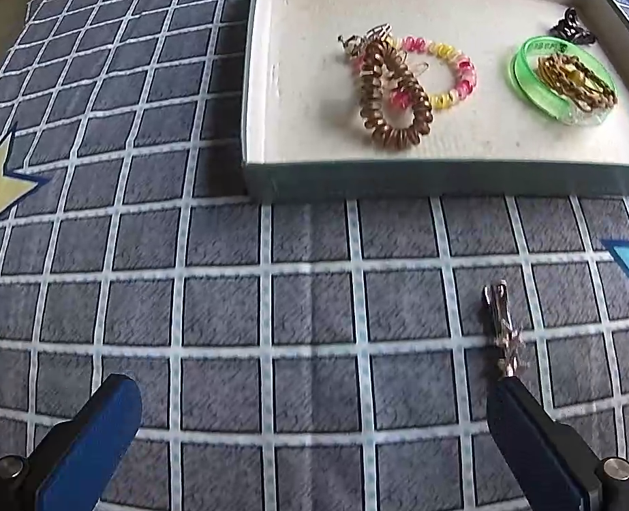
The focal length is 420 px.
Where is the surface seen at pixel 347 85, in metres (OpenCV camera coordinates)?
(0.020, -0.102, 0.239)

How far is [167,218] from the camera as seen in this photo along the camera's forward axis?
21.3 centimetres

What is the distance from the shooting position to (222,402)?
17.5 centimetres

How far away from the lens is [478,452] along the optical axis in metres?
0.160

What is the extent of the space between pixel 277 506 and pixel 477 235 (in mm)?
158

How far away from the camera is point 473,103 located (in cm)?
22.9

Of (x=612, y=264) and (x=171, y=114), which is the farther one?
(x=171, y=114)

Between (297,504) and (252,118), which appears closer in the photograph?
(297,504)

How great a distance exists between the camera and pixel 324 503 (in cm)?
15.6

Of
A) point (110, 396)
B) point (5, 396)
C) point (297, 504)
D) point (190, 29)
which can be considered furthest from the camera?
point (190, 29)

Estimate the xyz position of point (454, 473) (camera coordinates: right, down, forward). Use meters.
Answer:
(0.061, 0.094, 0.157)

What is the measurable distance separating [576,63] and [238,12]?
0.250 metres

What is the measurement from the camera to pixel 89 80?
265 millimetres

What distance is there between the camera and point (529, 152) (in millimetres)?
215

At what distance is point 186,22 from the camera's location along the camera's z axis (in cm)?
28.2

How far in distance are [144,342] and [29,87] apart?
254mm

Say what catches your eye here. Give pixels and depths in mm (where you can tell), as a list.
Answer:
- shallow tray [480,176]: 189 mm
- silver clip [502,330]: 174 mm
- brown spiral hair tie [388,99]
- green bangle [526,79]
- braided brown band [578,84]

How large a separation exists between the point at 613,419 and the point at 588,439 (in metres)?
0.019
